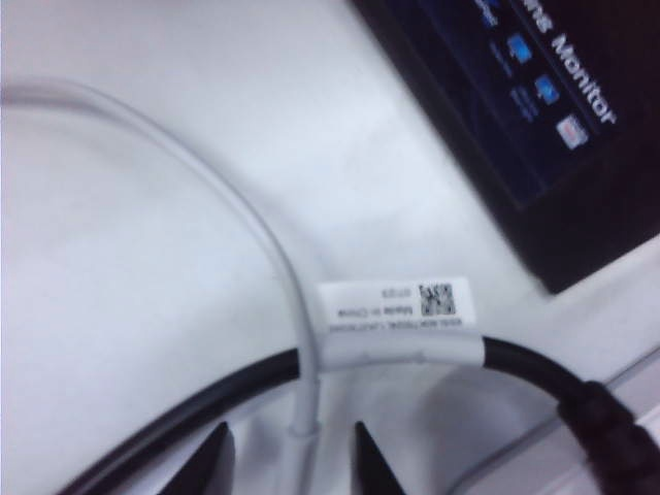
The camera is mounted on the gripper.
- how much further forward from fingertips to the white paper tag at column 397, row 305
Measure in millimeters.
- 21 mm
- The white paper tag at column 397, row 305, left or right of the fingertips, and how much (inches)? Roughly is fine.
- Right: 1 in
